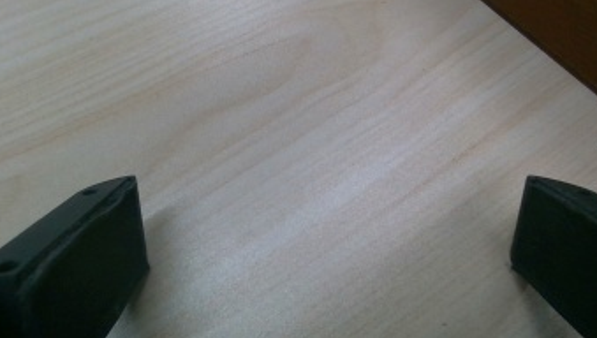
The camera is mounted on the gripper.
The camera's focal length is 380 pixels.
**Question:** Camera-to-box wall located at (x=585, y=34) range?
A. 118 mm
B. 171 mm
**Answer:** A

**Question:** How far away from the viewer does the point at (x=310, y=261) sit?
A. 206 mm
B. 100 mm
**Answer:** B

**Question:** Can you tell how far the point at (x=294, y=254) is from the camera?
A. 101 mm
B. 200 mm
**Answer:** A

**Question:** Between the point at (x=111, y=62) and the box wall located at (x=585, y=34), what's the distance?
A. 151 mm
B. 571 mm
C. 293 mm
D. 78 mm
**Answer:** A

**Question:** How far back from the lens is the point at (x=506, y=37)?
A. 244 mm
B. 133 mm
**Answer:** B

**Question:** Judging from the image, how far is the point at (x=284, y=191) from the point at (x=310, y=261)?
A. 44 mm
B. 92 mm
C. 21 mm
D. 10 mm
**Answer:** C

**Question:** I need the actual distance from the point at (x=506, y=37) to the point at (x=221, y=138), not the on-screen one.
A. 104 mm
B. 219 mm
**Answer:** A

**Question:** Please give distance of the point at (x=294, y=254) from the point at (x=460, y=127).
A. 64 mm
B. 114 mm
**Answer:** A

